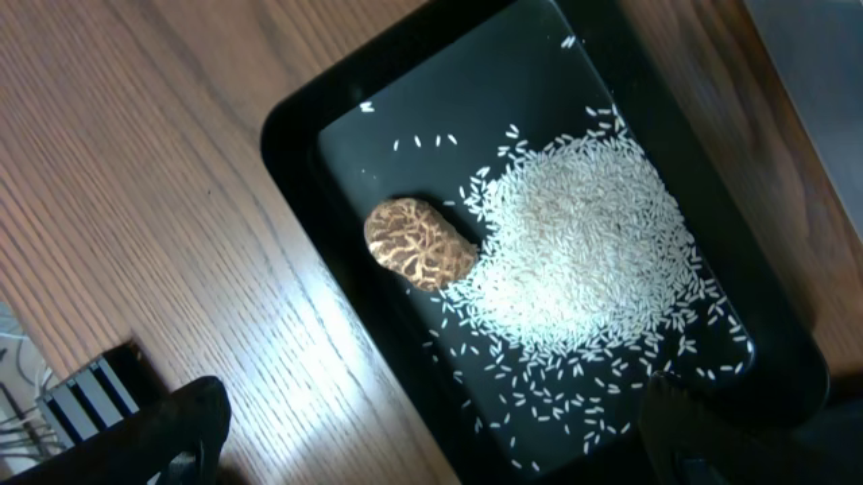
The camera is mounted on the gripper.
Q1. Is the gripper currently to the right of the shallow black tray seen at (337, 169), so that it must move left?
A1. Yes

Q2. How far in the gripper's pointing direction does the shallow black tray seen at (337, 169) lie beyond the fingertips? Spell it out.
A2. One hundred eighty-two millimetres

